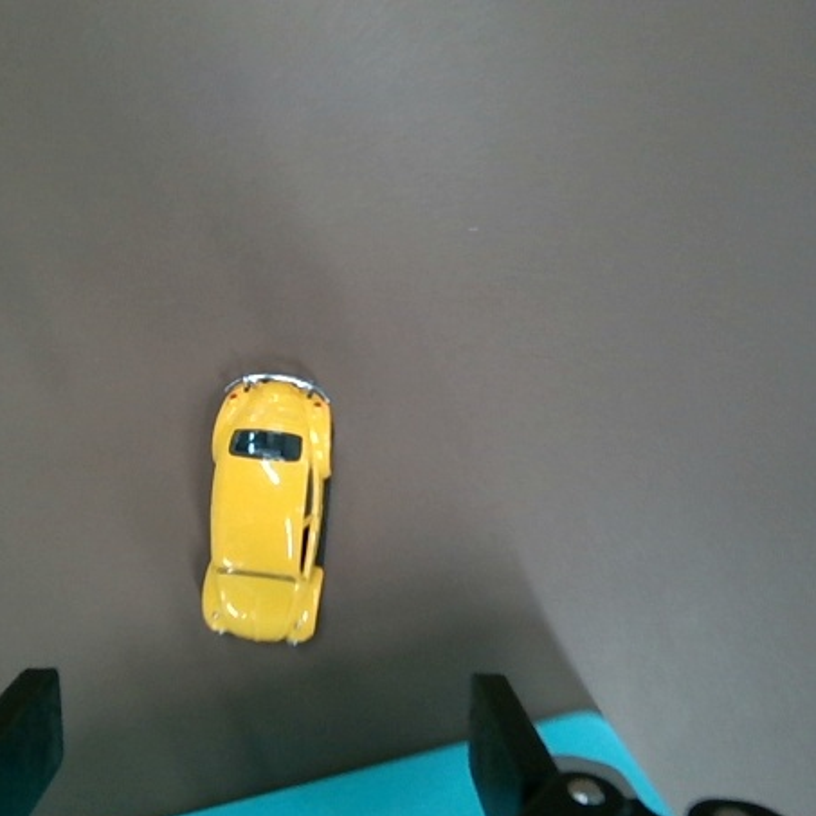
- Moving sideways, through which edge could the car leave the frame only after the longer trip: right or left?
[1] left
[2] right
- 2
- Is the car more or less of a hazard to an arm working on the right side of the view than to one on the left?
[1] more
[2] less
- 2
